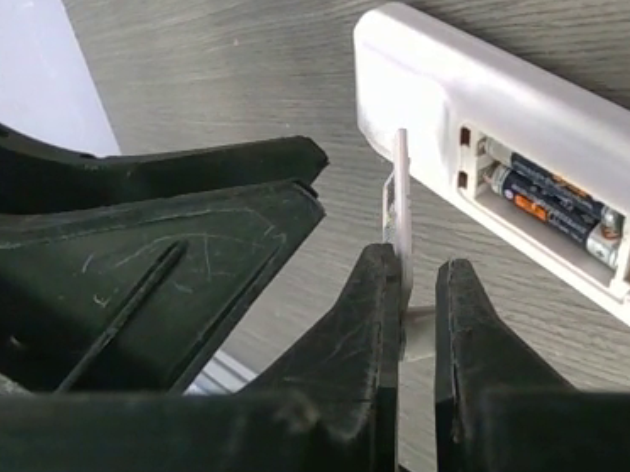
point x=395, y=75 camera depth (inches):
8
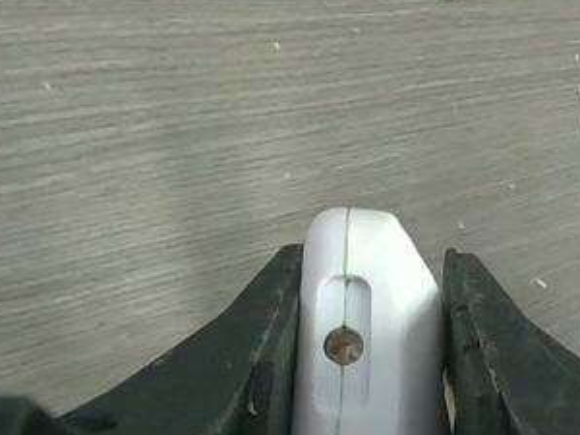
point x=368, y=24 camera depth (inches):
15
